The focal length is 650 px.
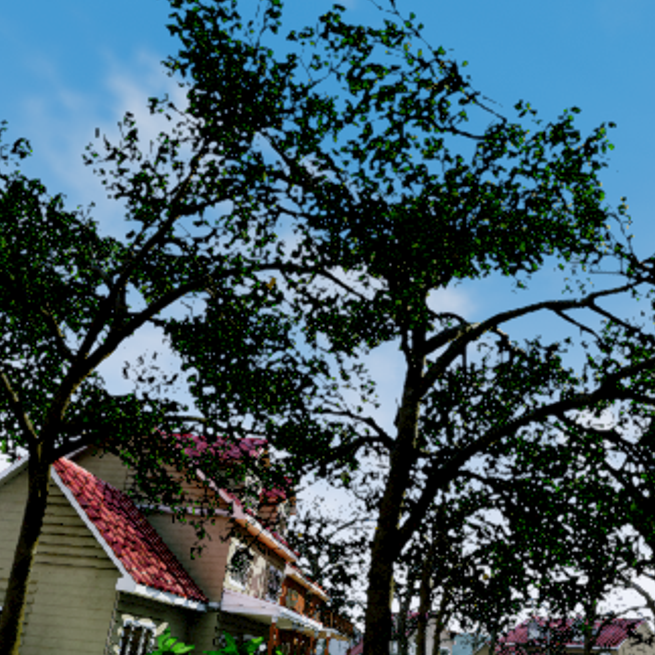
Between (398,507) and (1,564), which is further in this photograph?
(1,564)

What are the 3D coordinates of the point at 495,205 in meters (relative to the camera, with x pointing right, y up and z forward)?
(2.17, 1.47, 8.57)

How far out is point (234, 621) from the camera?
68.7 ft

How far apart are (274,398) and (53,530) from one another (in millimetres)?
9324

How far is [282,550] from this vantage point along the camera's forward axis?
25.5m

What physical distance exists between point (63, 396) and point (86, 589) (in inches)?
194

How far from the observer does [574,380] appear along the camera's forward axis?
15.6m

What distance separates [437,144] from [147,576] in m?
13.0

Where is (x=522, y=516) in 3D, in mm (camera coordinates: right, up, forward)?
(3056, -2977, 9640)

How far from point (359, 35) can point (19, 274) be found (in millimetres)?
10620

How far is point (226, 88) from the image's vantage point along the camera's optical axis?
12366mm

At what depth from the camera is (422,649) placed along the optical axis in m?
30.6

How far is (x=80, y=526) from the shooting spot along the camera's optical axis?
1646 centimetres

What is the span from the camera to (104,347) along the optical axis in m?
15.7

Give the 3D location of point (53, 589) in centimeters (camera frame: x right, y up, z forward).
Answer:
(-682, -659, 1571)

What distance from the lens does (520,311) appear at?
10991 mm

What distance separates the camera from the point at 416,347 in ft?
35.4

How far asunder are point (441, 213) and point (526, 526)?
508cm

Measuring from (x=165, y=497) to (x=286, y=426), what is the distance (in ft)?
12.8
